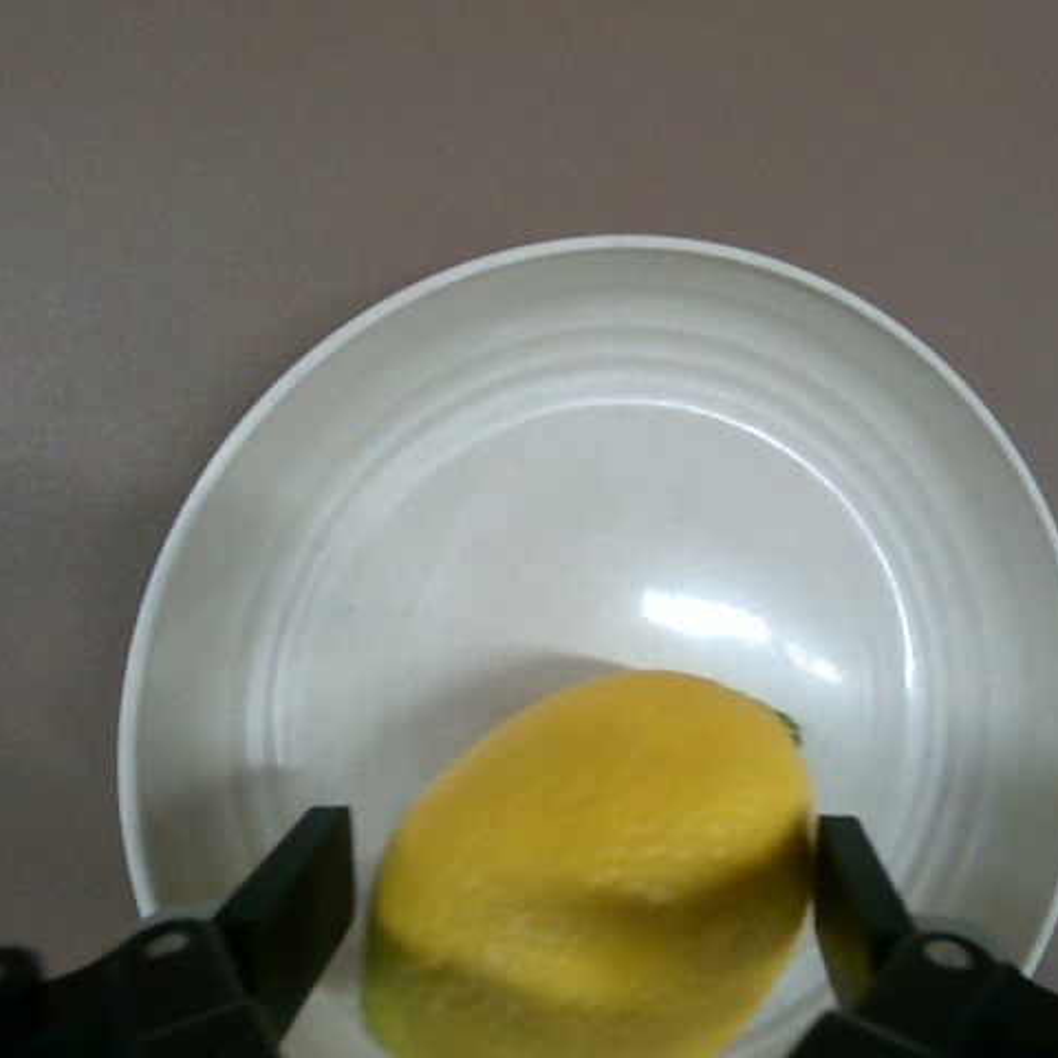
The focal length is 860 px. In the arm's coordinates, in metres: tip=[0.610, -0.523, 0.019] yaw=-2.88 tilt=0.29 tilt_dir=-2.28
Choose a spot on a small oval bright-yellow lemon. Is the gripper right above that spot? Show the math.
Small oval bright-yellow lemon: pixel (598, 867)
Spot straight below the gripper: (583, 861)
Error right in the picture ≈ -0.004 m
Error up in the picture ≈ 0.011 m
Picture right, in the arm's axes = (cos(yaw), sin(yaw)) = (cos(-2.88), sin(-2.88)) = (-0.966, -0.259)
Picture up, in the arm's axes = (-sin(yaw), cos(yaw)) = (0.259, -0.966)
Move = error right · picture right + error up · picture up = -0.004 · (-0.966, -0.259) + 0.011 · (0.259, -0.966) = (0.007, -0.010) m
Goal = tip + move = (0.610, -0.523) + (0.007, -0.010) = (0.617, -0.533) m
Length of the move = √(0.007² + (-0.010)²) = 0.012 m
Lined up (within 0.02 m)? 0.012 < 0.02, so yes
